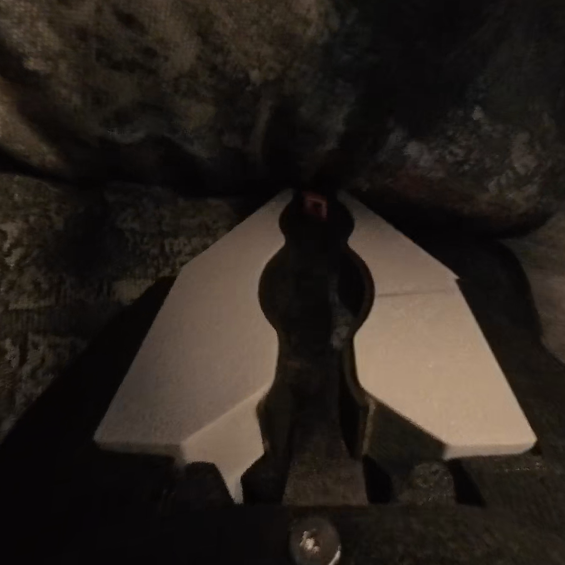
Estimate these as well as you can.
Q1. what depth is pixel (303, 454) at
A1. 14.4 cm.

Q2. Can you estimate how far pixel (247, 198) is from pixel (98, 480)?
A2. 10.2 cm.

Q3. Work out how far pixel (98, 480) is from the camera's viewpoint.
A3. 6.6 cm.

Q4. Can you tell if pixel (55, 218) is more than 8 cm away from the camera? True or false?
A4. True.

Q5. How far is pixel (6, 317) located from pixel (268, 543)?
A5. 8.4 cm.

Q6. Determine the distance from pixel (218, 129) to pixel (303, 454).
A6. 10.0 cm.

